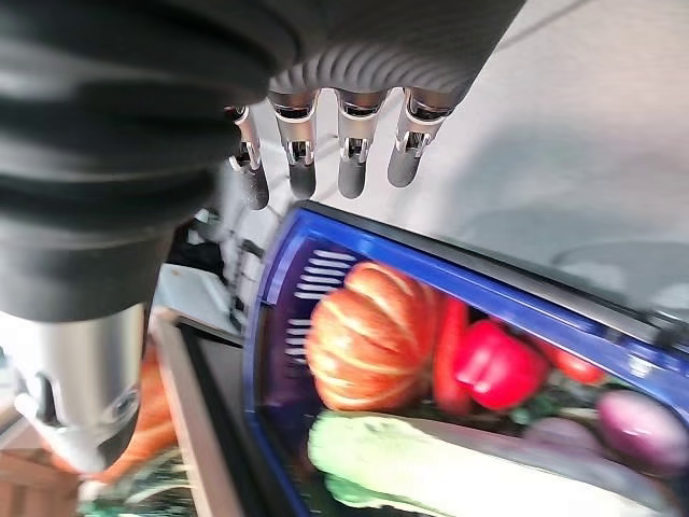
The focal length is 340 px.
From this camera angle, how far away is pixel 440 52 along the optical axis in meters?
0.076

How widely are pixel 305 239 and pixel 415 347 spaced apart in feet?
0.678

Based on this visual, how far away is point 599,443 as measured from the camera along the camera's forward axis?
0.342 metres

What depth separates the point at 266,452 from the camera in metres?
0.476

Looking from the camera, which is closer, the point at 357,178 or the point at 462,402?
the point at 357,178

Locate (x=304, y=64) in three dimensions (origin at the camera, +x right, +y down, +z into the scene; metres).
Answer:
(-0.005, -0.044, 0.072)

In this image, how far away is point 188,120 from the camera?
5.5 cm

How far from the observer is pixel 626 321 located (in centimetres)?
21.6

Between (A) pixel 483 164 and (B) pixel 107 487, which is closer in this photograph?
(B) pixel 107 487

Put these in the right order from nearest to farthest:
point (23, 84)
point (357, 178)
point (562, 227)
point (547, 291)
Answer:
point (23, 84), point (357, 178), point (547, 291), point (562, 227)

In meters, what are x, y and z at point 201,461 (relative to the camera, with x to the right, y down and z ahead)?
(-0.151, 0.225, 0.414)

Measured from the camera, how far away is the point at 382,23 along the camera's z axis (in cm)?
6.5

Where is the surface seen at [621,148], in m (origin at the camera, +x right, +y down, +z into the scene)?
(0.396, -0.171, 0.456)

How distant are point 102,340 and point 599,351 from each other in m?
0.278

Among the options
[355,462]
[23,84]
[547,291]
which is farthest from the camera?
[355,462]

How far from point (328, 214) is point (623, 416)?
1.224 ft

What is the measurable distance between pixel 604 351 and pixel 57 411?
0.284 meters

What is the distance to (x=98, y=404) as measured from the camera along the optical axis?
75 mm

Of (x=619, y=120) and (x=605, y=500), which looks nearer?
(x=605, y=500)

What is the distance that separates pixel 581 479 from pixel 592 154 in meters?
0.430

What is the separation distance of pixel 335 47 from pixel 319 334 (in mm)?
417

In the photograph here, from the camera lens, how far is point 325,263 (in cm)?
51.2

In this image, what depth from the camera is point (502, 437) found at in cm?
32.8
